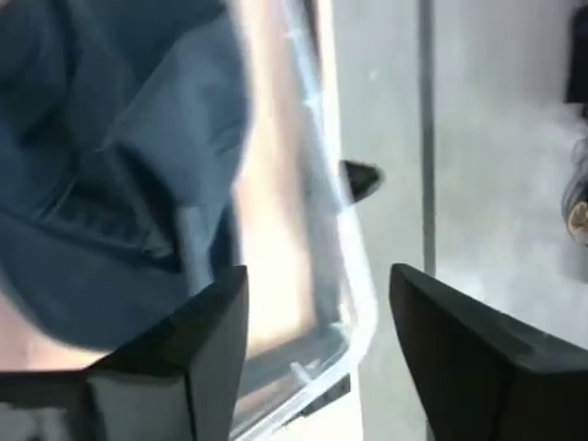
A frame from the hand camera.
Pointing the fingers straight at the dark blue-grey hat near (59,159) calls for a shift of 14.6 centimeters to the left and 0.7 centimeters up.
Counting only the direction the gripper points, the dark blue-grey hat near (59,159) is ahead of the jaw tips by 13.3 centimeters.
